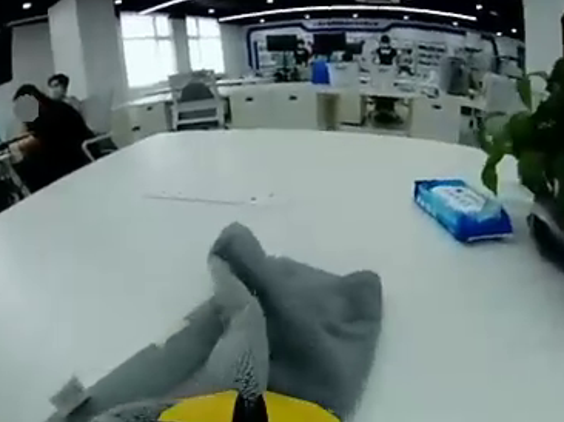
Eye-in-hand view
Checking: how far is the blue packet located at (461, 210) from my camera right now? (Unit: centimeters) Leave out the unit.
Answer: 43.9
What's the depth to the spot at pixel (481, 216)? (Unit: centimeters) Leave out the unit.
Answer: 41.8
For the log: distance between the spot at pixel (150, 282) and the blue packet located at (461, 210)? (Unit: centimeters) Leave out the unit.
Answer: 44.7
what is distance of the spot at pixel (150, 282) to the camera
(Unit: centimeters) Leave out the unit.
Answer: 36.8
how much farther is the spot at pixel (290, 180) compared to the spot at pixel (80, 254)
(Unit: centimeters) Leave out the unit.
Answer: 23.0
